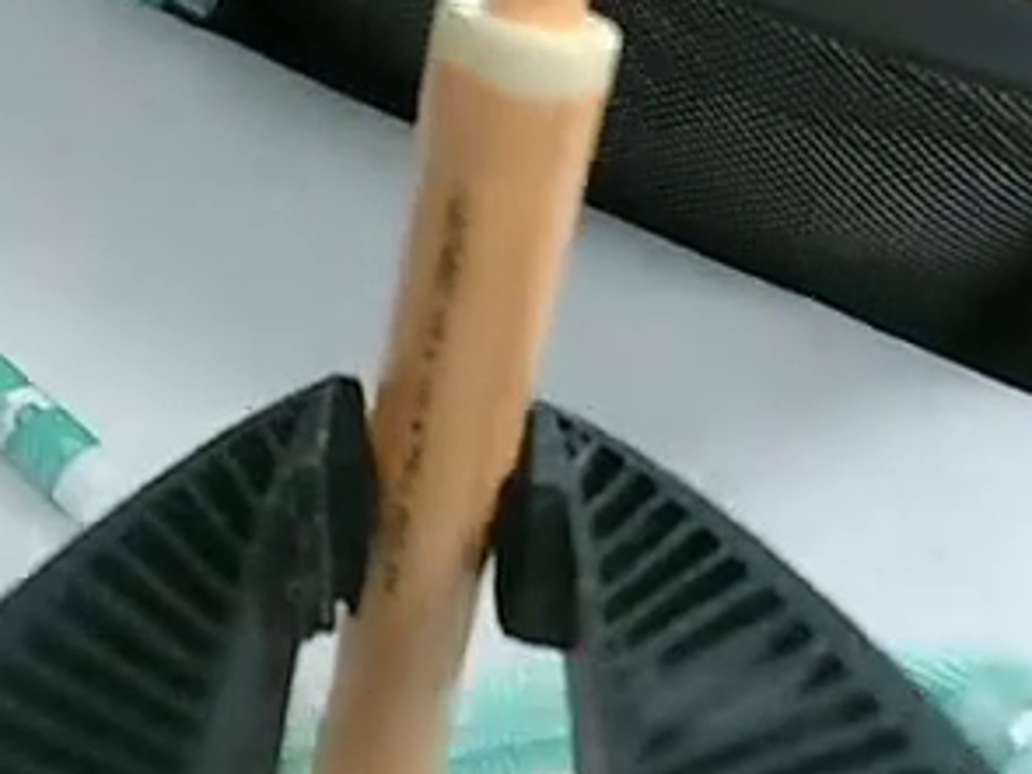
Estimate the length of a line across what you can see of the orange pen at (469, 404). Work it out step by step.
Actual span ≈ 1.2 cm
Endpoints: (377, 386), (525, 415)
Span in the image = √((525 − 377)² + (415 − 386)²) = 151 px
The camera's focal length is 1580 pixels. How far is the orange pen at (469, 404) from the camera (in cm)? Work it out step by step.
Depth = focal length × actual span ÷ span in the image = 1580 × 1.2 ÷ 151 = 12.6 cm
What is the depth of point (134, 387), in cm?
46.3
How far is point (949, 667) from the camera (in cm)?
43.2
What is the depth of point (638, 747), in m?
0.093
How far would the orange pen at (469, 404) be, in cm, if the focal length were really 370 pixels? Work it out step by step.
Depth = focal length × actual span ÷ span in the image = 370 × 1.2 ÷ 151 = 2.9 cm
